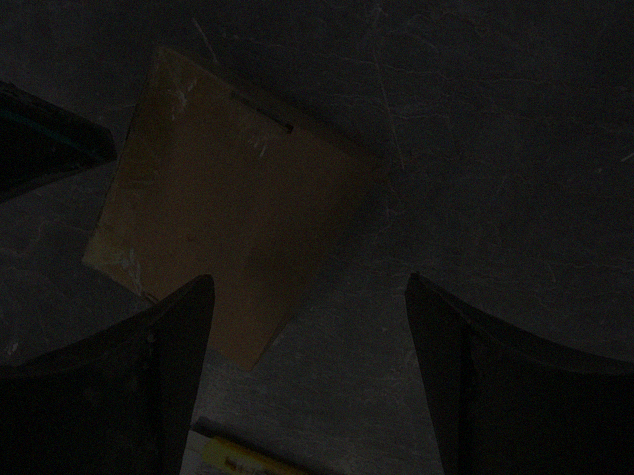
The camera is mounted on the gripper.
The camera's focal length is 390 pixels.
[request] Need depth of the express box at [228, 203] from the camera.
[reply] 166 millimetres
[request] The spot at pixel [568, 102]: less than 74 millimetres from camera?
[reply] no
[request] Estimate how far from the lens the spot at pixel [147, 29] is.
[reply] 223 millimetres
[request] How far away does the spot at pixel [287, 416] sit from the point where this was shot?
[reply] 255 millimetres
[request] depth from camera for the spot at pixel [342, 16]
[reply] 195 millimetres
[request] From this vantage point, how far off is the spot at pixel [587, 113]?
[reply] 178 millimetres
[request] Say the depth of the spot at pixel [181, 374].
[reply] 114 millimetres
